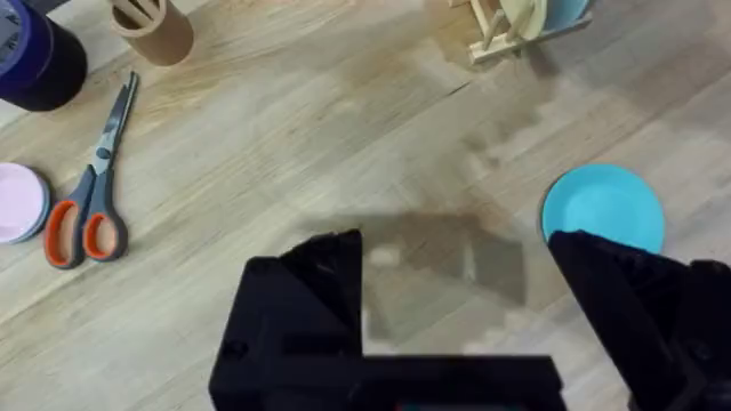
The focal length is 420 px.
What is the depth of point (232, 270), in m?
0.41
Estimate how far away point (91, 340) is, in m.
0.41
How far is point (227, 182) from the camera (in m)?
0.42
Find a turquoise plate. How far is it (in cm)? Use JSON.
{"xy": [602, 206], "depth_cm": 40.6}
